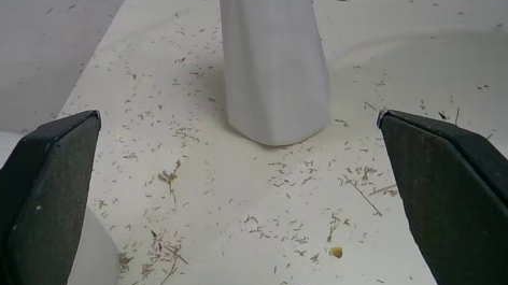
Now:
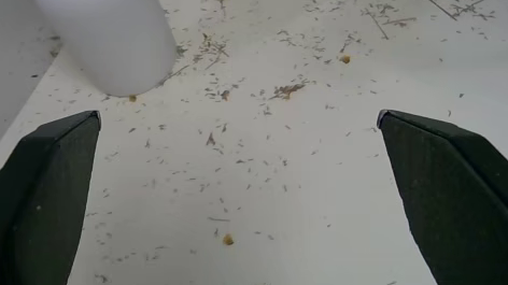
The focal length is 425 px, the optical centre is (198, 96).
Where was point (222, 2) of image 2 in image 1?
[170, 184]
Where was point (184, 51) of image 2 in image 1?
[129, 260]
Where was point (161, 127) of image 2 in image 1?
out of view
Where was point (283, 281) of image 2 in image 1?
out of view
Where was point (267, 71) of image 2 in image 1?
[240, 281]
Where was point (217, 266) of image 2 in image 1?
out of view
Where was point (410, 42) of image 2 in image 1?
hidden
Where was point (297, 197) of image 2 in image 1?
out of view
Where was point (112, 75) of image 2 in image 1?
out of view
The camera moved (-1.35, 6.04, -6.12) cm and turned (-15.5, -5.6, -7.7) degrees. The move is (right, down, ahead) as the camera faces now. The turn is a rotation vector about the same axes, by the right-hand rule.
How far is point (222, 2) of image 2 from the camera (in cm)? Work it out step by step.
Match in image 1: (170, 184)
Lens distortion: small
With the camera's turn undone = (170, 184) rotated by (15.5, 5.6, 7.7) degrees = (208, 66)
Parallax in y = 66 - 2 = 64 px
Pixels from centre = 66 - 96 = -30 px
Depth = (focal length × move down - pixels from centre × move ahead) / parallax = (425 × 6.04 - (-30) × (-6.12)) / 64 = (2567 - 183.6) / 64 = 2383.4 / 64 = 37.2 cm
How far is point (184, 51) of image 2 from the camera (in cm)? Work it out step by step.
Match in image 1: (129, 260)
Lens distortion: small
With the camera's turn undone = (129, 260) rotated by (15.5, 5.6, 7.7) degrees = (162, 130)
Parallax in y = 130 - 51 = 79 px
Pixels from centre = 130 - 96 = 34 px
Depth = (focal length × move down - pixels from centre × move ahead) / parallax = (425 × 6.04 - 34 × (-6.12)) / 79 = (2567 - (-208.08)) / 79 = 2775.08 / 79 = 35.1 cm
